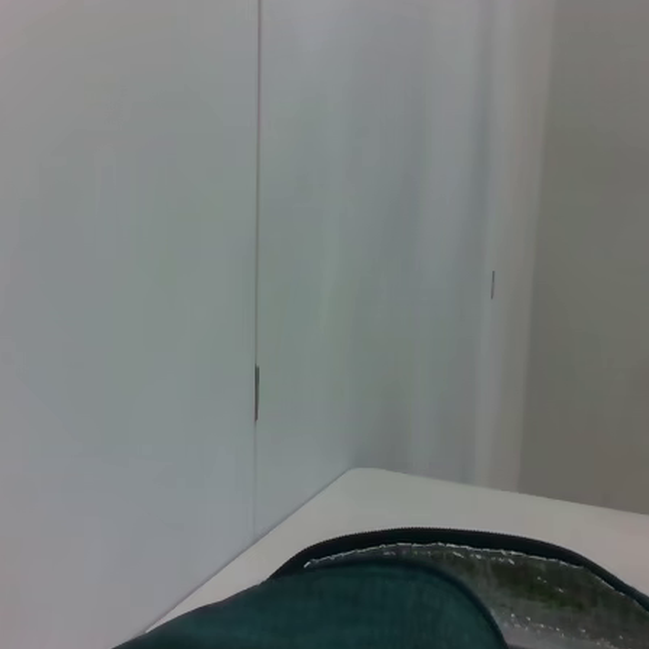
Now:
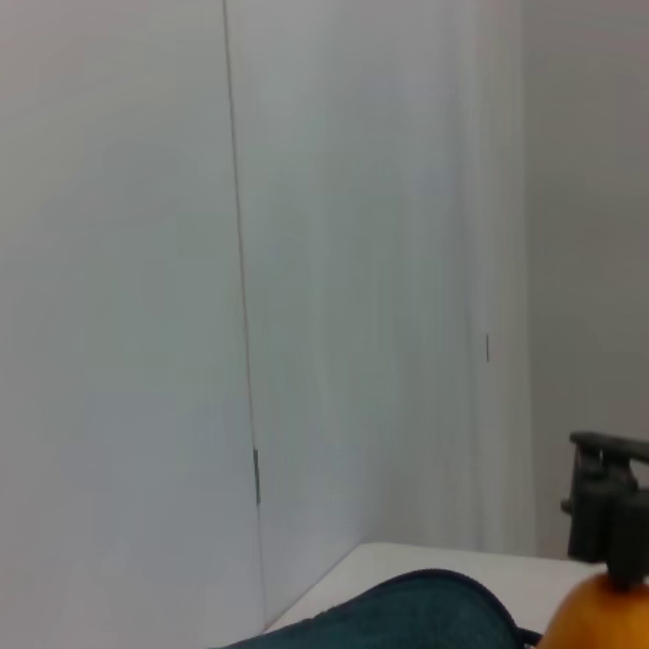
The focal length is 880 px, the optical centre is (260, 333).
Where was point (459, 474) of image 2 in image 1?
[453, 407]
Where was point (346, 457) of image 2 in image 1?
[345, 381]
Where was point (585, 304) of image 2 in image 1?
[594, 248]
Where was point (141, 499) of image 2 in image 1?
[141, 406]
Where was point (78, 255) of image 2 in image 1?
[93, 150]
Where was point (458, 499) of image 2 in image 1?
[449, 431]
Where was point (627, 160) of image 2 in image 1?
out of view
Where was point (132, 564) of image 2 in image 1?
[128, 470]
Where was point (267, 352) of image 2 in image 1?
[276, 269]
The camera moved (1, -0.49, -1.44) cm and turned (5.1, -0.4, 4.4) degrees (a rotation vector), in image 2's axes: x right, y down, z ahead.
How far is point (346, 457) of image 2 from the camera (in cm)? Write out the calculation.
In image 1: (345, 381)
Lens distortion: small
Without the rotation = (345, 381) rotated by (-5.1, 0.4, -4.4) degrees = (358, 453)
Disparity in x = 358 - 346 = 12 px
Pixels from centre = 358 - 260 = 98 px
Depth = (focal length * move right - pixels from centre * move ahead) / disparity = (880 * 1 - 98 * (-1.44)) / 12 = (880 - (-141.12)) / 12 = 1021.12 / 12 = 85.1 cm
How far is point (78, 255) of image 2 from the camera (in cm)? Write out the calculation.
In image 1: (93, 150)
Lens distortion: small
Without the rotation = (93, 150) rotated by (-5.1, 0.4, -4.4) degrees = (91, 243)
Disparity in x = 91 - 78 = 13 px
Pixels from centre = 91 - 260 = -169 px
Depth = (focal length * move right - pixels from centre * move ahead) / disparity = (880 * 1 - (-169) * (-1.44)) / 13 = (880 - 243.36) / 13 = 636.64 / 13 = 49.0 cm
